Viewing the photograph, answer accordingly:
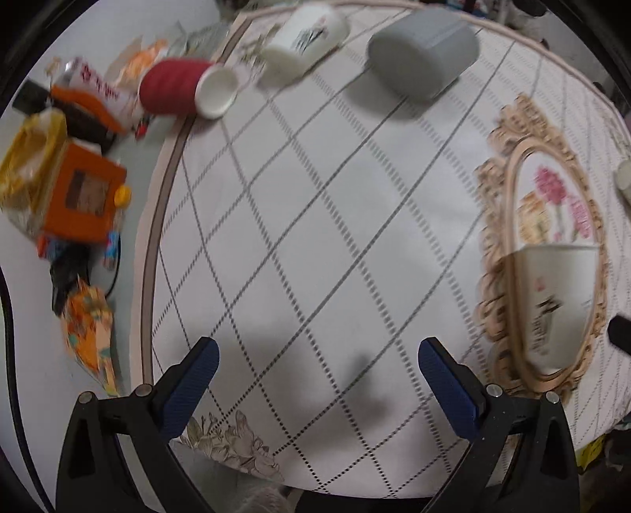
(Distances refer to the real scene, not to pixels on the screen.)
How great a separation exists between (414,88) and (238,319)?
0.896ft

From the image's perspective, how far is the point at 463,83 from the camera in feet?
0.594

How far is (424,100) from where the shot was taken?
0.620 feet

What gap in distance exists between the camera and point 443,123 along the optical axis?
0.600 ft

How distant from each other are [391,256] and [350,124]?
0.430 feet

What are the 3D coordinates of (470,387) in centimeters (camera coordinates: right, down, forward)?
(5.5, 4.4, 6.5)

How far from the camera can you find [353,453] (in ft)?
0.544

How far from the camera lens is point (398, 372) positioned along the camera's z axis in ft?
0.557

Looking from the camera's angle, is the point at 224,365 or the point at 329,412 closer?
the point at 329,412

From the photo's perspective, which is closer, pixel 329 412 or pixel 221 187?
pixel 329 412

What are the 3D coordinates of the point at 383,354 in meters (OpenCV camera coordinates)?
(0.052, 0.069, 0.174)

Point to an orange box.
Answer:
(82, 193)

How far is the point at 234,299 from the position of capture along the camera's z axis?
203 millimetres

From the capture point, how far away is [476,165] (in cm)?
17.3

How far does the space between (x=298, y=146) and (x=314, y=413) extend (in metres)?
0.241

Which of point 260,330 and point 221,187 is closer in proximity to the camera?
point 260,330

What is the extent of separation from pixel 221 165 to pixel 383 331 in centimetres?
22.1

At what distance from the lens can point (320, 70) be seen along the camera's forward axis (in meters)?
0.216
